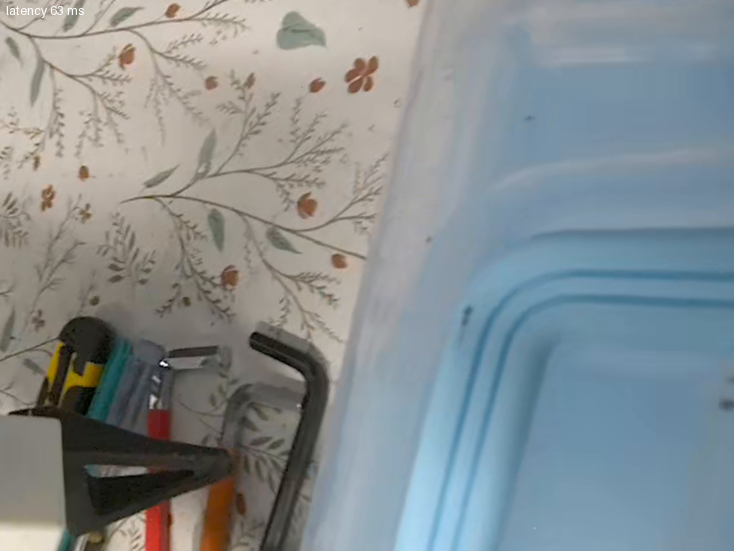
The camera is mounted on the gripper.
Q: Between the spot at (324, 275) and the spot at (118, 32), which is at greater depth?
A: the spot at (118, 32)
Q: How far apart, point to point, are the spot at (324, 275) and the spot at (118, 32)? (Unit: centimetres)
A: about 22.3 centimetres
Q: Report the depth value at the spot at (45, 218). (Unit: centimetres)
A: about 40.8 centimetres
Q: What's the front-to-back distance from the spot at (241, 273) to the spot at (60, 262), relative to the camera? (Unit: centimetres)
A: about 6.9 centimetres
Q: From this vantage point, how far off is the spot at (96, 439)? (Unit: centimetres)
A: about 23.6 centimetres
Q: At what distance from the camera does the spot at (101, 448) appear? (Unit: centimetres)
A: about 23.4 centimetres
